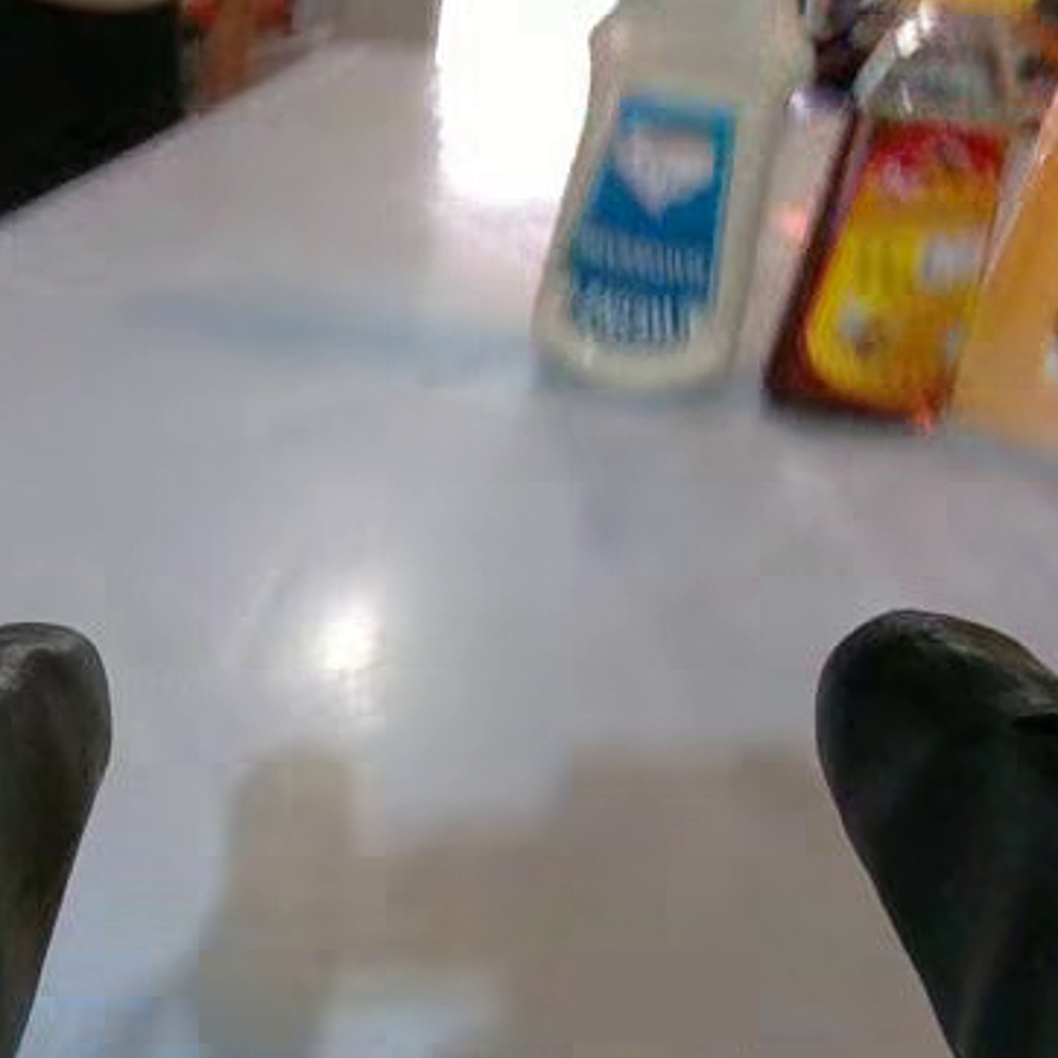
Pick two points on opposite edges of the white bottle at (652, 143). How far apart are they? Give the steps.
Physical size: about 4.8 cm
Endpoints: (585, 126), (767, 172)
Apparent size = sqrt((767 - 585)^2 + (172 - 126)^2) = 188 px
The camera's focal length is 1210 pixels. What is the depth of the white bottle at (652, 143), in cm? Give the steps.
Depth = focal length * physical size / apparent size = 1210 * 4.8 / 188 = 30.9 cm
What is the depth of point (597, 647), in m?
0.252
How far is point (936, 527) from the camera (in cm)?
31.0
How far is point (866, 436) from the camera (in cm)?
35.2
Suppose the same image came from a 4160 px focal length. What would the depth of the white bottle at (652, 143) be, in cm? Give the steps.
Depth = focal length * physical size / apparent size = 4160 * 4.8 / 188 = 106.2 cm
